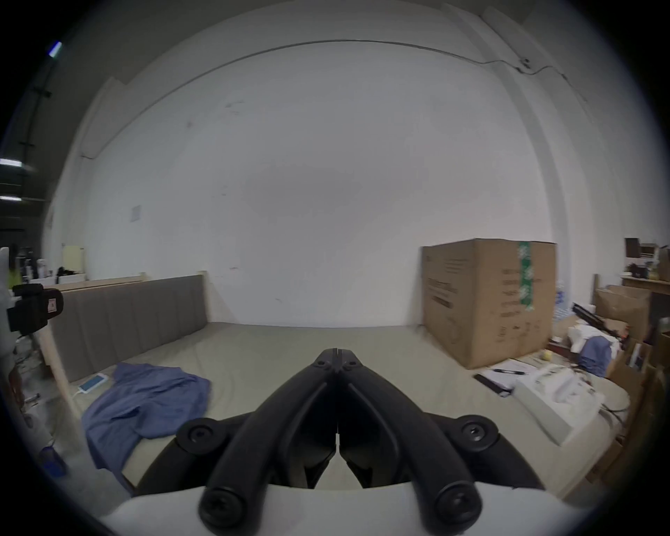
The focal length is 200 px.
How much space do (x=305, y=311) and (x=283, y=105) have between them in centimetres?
158.4

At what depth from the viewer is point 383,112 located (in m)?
1.160

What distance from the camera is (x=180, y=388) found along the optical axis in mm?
461

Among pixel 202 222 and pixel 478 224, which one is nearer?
pixel 478 224

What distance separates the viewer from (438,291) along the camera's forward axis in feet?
3.080

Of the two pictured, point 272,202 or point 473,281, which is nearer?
point 473,281

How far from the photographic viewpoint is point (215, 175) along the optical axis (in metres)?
1.253

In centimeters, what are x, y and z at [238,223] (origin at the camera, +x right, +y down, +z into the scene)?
(-67.3, -31.3, 125.7)

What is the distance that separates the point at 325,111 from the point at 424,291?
1.455 metres

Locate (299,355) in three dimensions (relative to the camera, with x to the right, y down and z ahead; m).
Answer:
(-0.160, 0.388, 0.828)

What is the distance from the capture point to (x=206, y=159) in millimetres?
1252

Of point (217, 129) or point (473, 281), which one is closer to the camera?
point (473, 281)

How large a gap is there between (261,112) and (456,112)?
5.323 ft

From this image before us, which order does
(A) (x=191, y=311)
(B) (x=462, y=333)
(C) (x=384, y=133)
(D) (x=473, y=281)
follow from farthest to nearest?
(C) (x=384, y=133), (A) (x=191, y=311), (B) (x=462, y=333), (D) (x=473, y=281)

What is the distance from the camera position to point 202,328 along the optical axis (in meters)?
1.118

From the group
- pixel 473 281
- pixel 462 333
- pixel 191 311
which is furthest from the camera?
pixel 191 311

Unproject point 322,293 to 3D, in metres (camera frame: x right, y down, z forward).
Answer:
(-0.077, 0.159, 1.241)

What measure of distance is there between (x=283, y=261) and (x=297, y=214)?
31.7cm

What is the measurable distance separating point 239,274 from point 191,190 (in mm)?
854

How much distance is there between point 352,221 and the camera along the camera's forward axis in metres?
1.212

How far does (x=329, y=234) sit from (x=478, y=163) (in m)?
1.293

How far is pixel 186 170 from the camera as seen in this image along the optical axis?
1266 millimetres

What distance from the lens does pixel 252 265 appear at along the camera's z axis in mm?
1263
